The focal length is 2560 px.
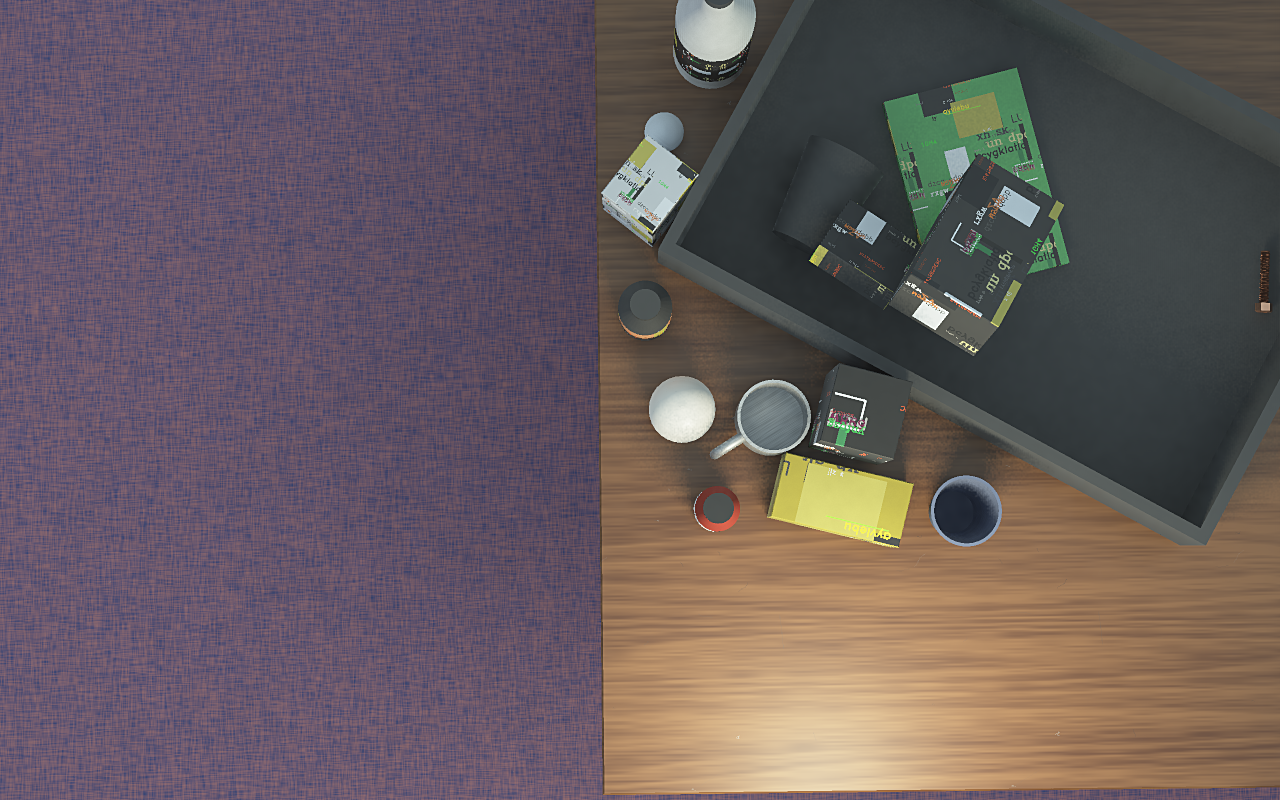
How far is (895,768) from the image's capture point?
2.572 m

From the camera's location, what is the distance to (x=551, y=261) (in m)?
3.382

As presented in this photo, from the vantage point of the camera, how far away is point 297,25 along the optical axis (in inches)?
133.85

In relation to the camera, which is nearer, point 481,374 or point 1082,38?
point 1082,38

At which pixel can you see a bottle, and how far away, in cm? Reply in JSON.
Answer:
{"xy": [645, 310], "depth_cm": 248.4}

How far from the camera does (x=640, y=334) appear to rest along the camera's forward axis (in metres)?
2.524

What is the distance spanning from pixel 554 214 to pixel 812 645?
3.241ft

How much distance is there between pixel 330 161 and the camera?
3.390 m

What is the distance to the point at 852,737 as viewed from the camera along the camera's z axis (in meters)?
2.574

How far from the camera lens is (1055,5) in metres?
2.493

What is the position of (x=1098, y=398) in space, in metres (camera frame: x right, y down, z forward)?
(0.464, -0.002, 2.590)

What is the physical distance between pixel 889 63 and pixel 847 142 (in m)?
0.092

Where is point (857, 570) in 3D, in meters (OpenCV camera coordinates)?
(0.219, 0.172, 2.583)

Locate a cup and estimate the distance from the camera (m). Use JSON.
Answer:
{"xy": [965, 511], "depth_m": 2.582}

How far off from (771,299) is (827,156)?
0.161 meters

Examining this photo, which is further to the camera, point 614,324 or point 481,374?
point 481,374

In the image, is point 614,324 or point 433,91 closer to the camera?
point 614,324

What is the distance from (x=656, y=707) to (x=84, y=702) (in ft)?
3.536

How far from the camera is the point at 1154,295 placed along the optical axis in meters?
2.595
